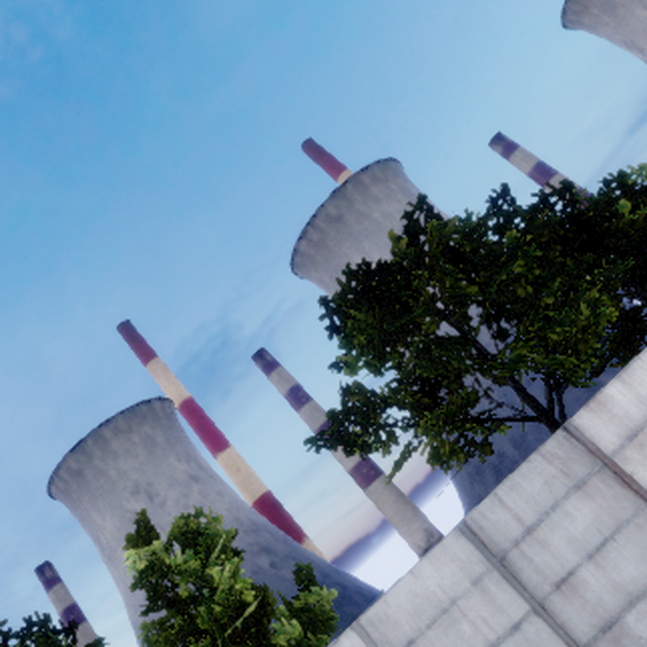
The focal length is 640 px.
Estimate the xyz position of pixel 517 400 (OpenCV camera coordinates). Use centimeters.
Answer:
(2231, 887, 8155)

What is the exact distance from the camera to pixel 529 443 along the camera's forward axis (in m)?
79.7

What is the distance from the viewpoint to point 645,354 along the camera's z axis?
13.7m

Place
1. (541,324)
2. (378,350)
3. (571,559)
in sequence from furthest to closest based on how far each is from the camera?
1. (541,324)
2. (378,350)
3. (571,559)

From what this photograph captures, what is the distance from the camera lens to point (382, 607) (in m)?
13.5

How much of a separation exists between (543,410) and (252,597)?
8574mm

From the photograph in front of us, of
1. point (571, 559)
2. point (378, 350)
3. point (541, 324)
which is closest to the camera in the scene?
point (571, 559)

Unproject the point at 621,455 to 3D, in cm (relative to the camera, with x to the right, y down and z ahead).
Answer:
(554, 244, 1340)

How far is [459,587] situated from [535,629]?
143cm

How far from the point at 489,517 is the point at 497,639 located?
2154 mm

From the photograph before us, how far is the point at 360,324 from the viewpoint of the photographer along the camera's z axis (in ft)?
57.1

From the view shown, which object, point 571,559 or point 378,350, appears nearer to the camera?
point 571,559

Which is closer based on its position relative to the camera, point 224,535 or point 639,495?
point 639,495

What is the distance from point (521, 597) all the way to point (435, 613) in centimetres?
163

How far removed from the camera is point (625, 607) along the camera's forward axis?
12.9 m

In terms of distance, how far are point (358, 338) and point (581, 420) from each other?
5.44 meters

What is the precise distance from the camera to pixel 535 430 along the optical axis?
261 ft

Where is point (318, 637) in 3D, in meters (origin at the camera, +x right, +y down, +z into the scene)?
(-0.28, 7.73, 16.68)

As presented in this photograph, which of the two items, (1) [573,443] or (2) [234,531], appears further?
(2) [234,531]

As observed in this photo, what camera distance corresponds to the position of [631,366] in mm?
13706

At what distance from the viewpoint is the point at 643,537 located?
13.0 metres

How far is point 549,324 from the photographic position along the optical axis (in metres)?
18.2

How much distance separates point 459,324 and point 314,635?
8.51 meters
